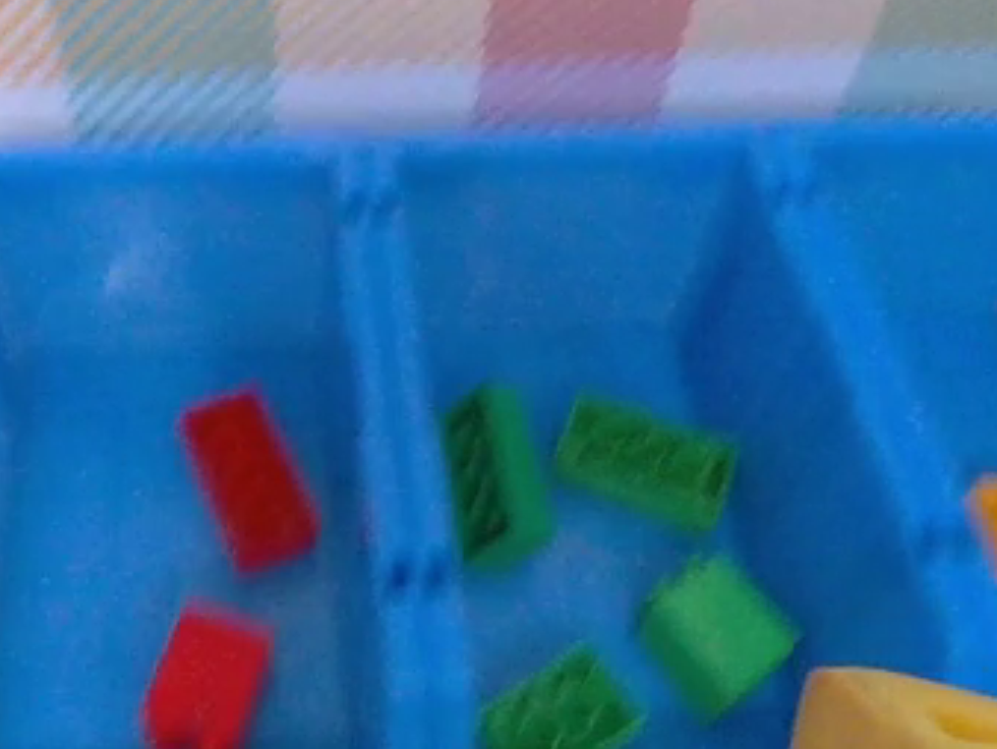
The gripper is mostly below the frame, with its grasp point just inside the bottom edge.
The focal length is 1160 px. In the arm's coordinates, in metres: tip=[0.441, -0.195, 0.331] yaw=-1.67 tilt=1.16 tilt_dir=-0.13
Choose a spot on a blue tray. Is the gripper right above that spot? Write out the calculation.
Blue tray: pixel (364, 178)
Where the gripper would land: below the image
Error right in the image: about 0.017 m
Error up in the image: about 0.260 m
Image right, in the arm's axes = (cos(yaw), sin(yaw)) = (cos(-1.67), sin(-1.67)) = (-0.099, -0.995)
Image up, in the arm's axes = (-sin(yaw), cos(yaw)) = (0.995, -0.099)
Move = error right * image right + error up * image up = 0.017 * (-0.099, -0.995) + 0.260 * (0.995, -0.099) = (0.257, -0.043) m
Target = tip + move = (0.441, -0.195) + (0.257, -0.043) = (0.698, -0.238) m
Length of the move = sqrt(0.257^2 + (-0.043)^2) = 0.261 m
Lined up (within 0.02 m)? 0.261 >= 0.02, so no
